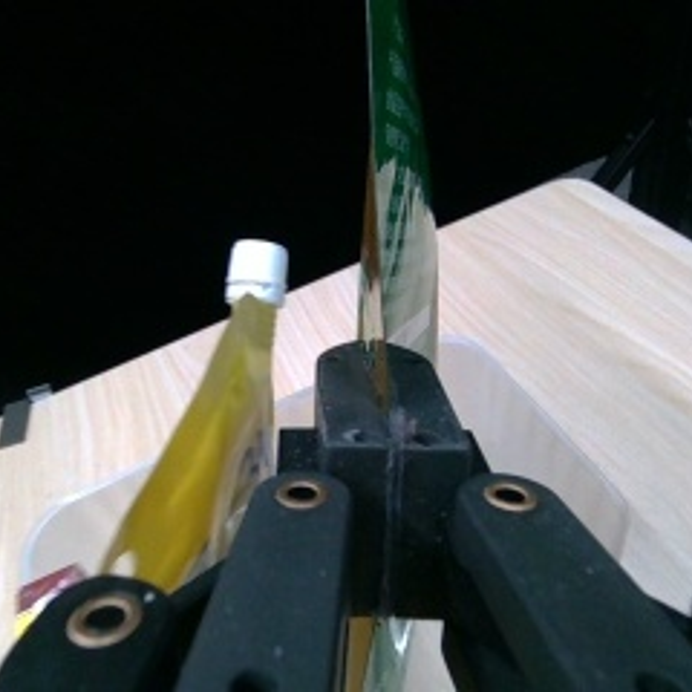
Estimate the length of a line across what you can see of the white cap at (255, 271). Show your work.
Physical size ≈ 2.1 cm
Edges: (227, 268), (287, 275)
Size in pixels = √((287 − 227)² + (275 − 268)²) = 60 px
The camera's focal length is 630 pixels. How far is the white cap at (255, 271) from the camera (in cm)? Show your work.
Distance from the camera = focal length × physical size ÷ size in pixels = 630 × 2.1 ÷ 60 = 22.1 cm
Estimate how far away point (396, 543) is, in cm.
7.9
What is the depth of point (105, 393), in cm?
48.7
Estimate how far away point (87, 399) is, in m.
0.49
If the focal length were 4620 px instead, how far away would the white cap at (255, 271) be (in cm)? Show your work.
Distance from the camera = focal length × physical size ÷ size in pixels = 4620 × 2.1 ÷ 60 = 161.7 cm
